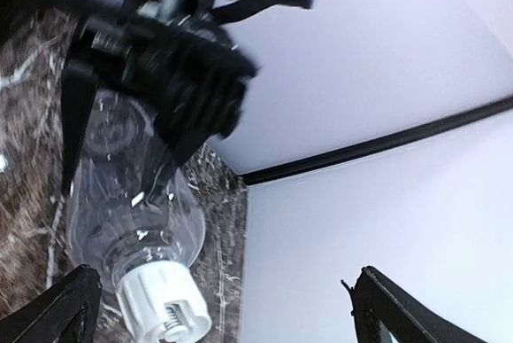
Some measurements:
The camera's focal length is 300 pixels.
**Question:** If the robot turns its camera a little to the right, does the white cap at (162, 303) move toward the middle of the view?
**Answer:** no

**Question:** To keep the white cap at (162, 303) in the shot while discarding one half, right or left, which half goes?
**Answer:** right

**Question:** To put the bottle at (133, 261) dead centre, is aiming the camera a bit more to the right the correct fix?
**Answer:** no

